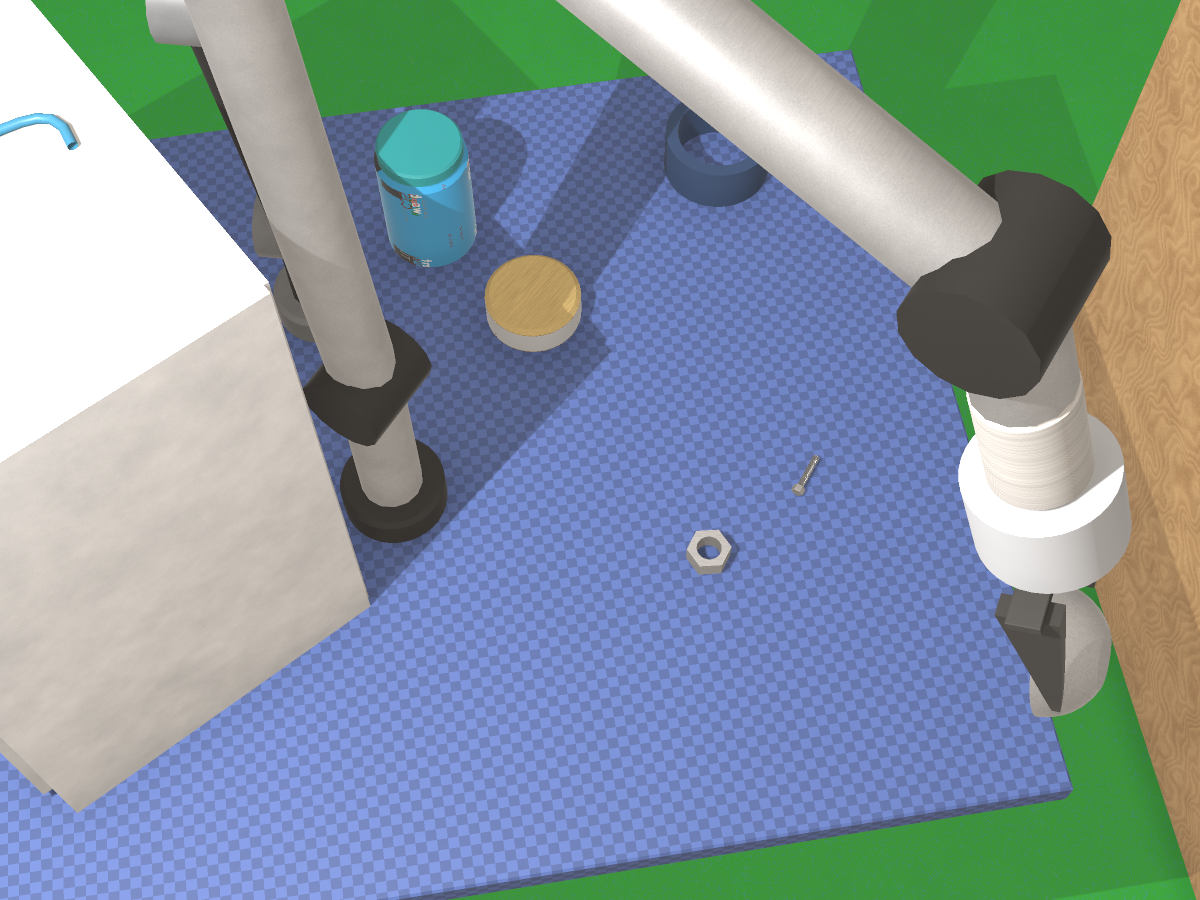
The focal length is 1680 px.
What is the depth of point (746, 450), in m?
1.442
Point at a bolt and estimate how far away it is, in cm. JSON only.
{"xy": [805, 476], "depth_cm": 142.2}
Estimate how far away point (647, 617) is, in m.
1.370
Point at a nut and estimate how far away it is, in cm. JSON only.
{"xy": [711, 540], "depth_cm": 139.1}
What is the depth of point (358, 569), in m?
1.309
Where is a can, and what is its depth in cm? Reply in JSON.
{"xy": [533, 303], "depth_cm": 147.1}
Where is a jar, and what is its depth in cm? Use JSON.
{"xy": [425, 187], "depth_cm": 142.5}
